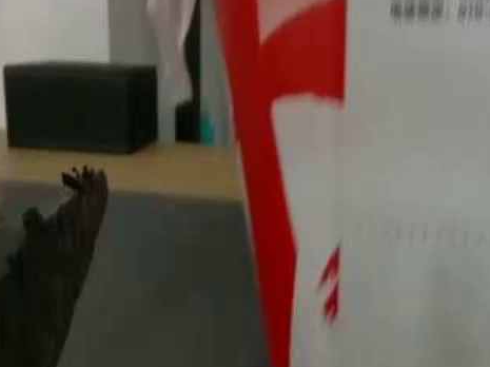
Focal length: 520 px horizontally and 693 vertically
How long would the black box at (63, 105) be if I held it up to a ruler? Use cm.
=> 22.5
